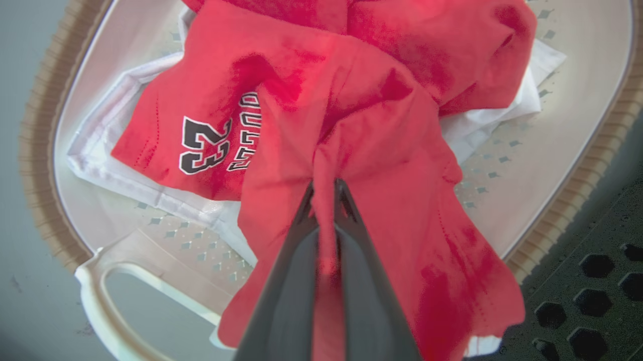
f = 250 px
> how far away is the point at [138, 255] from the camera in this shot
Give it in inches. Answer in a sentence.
In this image, the depth of the point at [138, 255] is roughly 5.3 inches.
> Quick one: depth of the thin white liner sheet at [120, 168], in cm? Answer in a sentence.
The range from the camera to the thin white liner sheet at [120, 168] is 13.4 centimeters.
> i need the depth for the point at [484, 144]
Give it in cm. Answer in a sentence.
The distance between the lens and the point at [484, 144] is 17.5 centimeters.
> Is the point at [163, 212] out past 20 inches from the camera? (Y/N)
N
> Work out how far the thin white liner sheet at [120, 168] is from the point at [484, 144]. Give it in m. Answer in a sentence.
The thin white liner sheet at [120, 168] and the point at [484, 144] are 0.236 meters apart.
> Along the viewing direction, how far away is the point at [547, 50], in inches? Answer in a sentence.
From the lens, the point at [547, 50] is about 6.1 inches away.
